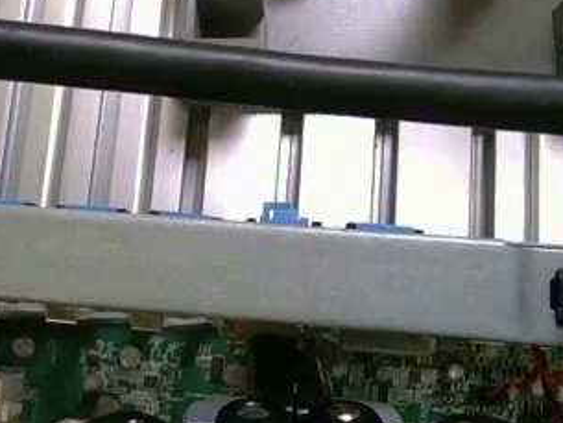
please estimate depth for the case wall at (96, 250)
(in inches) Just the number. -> 4.9
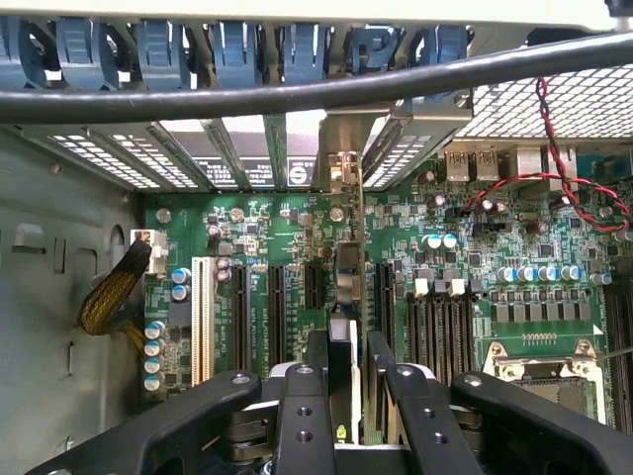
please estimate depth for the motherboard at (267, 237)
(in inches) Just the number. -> 8.9
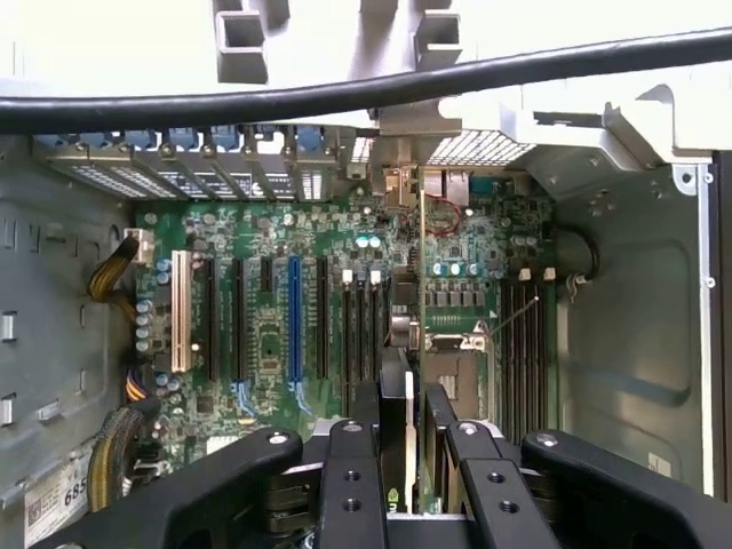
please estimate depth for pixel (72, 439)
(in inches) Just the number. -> 10.1
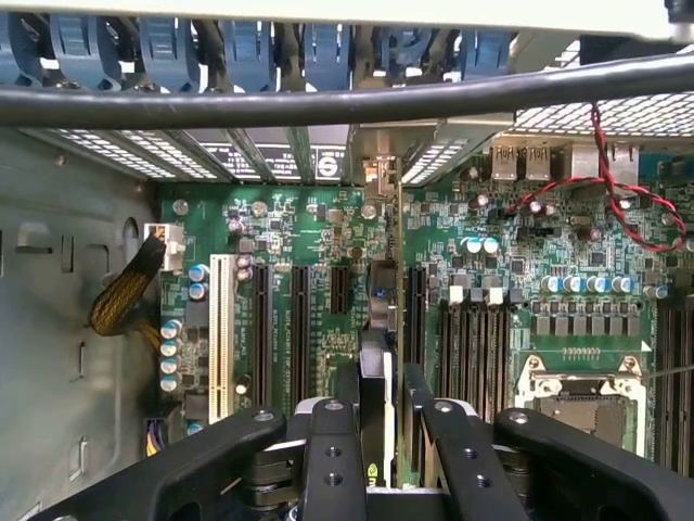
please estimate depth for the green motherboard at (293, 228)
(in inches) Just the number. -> 9.0
